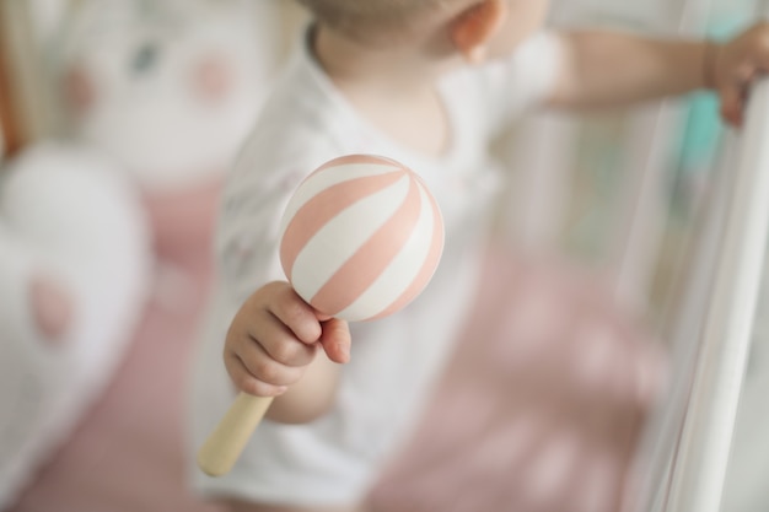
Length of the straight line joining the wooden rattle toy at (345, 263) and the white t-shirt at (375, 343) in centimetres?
26.8 cm or so.
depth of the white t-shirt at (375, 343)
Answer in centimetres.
Looks like 74.1 cm.
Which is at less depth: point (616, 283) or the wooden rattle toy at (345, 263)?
the wooden rattle toy at (345, 263)
